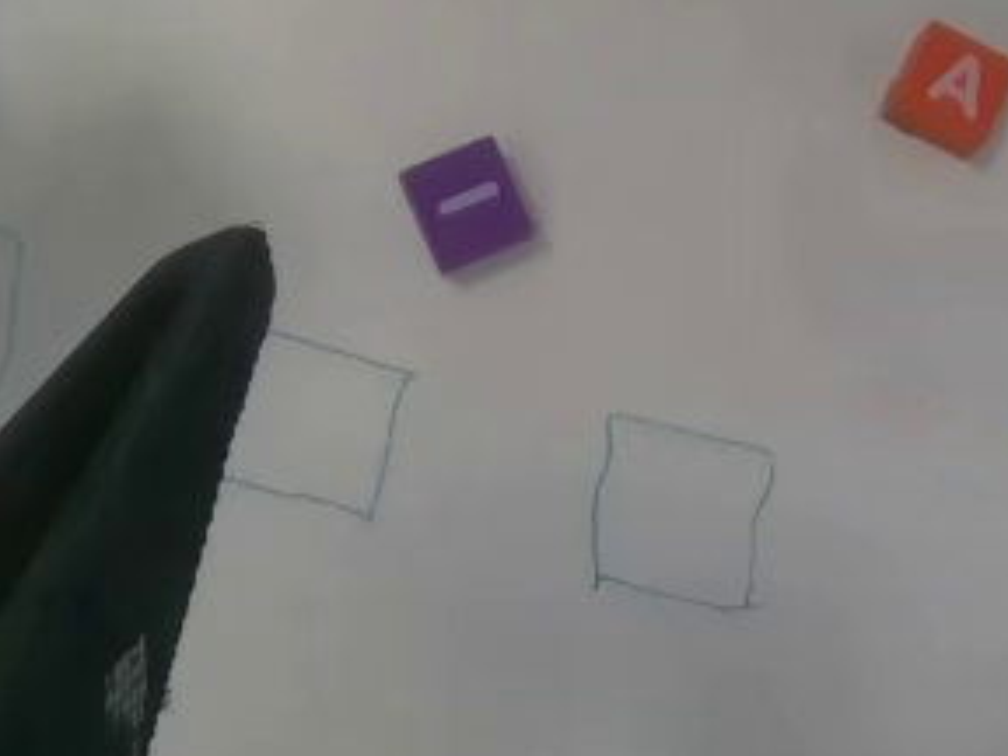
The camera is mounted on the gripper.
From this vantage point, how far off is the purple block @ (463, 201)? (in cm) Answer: 32.2 cm
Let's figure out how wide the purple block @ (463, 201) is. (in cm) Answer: 2.8 cm
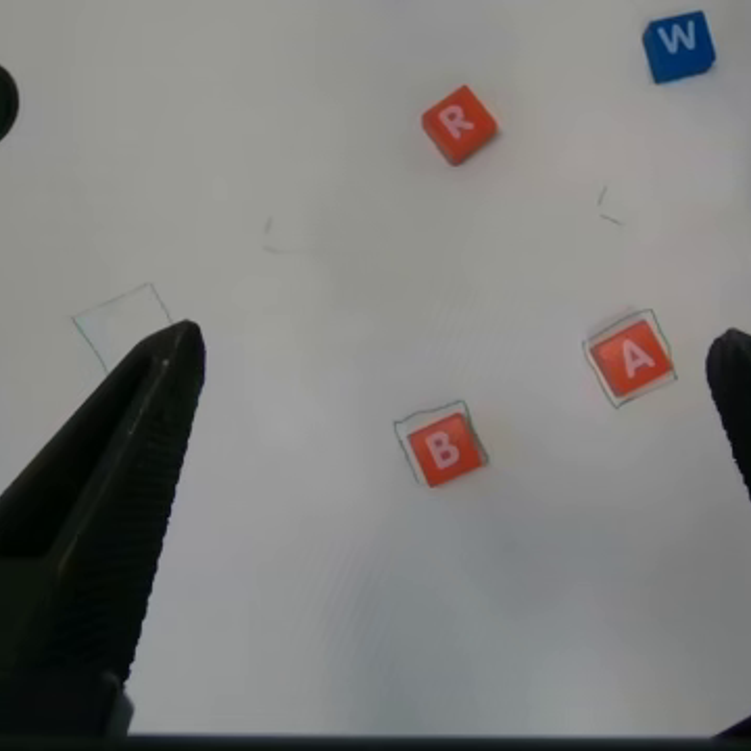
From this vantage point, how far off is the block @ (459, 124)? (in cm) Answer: 36.0 cm
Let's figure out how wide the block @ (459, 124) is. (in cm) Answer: 3.1 cm
